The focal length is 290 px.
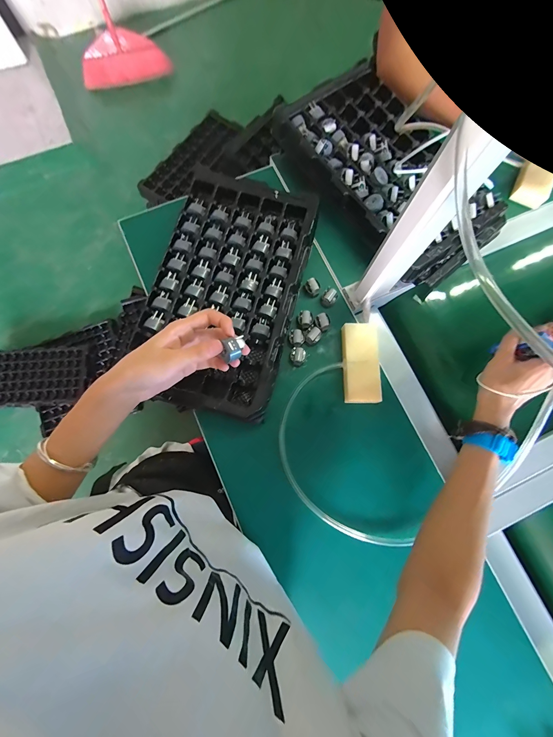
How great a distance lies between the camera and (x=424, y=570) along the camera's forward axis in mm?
308

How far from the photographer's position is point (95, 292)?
134.4cm

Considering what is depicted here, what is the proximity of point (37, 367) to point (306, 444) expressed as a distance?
4.083 ft

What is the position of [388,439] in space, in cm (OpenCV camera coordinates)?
(17.0, 10.8, 44.1)

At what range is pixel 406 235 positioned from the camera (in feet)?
1.021

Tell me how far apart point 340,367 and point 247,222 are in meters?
0.268

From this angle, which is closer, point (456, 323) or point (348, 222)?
point (348, 222)

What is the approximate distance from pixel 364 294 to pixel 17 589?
46.9cm

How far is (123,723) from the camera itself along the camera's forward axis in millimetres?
149

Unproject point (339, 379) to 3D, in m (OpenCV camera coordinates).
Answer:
(0.099, 0.017, 0.454)

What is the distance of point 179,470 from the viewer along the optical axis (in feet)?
1.581

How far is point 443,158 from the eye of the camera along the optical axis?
0.238m

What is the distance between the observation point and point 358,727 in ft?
0.671

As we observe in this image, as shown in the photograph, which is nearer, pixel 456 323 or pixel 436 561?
pixel 436 561

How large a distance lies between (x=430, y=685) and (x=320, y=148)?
2.128 ft

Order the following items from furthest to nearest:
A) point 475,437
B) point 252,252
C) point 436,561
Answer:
point 252,252 → point 475,437 → point 436,561

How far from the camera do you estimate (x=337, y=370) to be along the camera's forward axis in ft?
1.490

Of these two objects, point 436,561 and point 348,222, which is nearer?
point 436,561

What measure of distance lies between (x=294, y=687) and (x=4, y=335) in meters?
1.637

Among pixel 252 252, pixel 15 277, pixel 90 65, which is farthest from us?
pixel 90 65

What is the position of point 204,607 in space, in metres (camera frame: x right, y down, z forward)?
(-0.056, 0.187, 0.228)

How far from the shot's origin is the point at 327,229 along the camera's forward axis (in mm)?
498

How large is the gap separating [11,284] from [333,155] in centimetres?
157.4
